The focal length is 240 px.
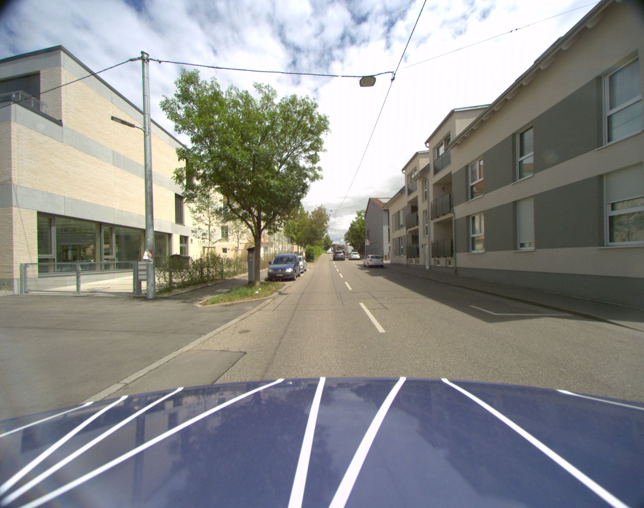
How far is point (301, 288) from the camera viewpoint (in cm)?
1216

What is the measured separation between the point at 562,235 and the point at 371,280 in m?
9.02

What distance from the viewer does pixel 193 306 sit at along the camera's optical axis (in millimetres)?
7973

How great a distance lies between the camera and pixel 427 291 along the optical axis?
10541 millimetres

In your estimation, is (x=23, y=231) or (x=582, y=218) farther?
(x=23, y=231)

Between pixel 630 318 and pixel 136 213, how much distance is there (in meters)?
23.1

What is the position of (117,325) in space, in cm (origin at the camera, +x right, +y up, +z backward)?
(-511, -179, -593)

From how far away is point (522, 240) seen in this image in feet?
32.4

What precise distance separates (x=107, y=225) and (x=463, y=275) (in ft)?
70.4

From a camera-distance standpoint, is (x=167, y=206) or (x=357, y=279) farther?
(x=167, y=206)

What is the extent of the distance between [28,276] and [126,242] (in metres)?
10.7

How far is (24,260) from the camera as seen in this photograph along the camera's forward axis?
10.1 meters

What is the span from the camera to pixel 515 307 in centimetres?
763

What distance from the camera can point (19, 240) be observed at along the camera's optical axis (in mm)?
9997

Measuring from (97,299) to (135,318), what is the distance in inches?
185

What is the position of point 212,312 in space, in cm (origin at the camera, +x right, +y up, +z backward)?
(-332, -178, -720)

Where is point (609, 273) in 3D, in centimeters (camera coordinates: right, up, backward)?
(815, -55, -666)

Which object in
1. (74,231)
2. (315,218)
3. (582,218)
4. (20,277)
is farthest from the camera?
(315,218)

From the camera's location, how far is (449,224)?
58.2ft

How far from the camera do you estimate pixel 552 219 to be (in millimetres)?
8399

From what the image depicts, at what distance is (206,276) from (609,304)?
49.1 feet

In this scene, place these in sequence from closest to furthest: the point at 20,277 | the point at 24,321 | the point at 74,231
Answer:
the point at 24,321 < the point at 20,277 < the point at 74,231

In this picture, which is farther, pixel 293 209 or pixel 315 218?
pixel 315 218
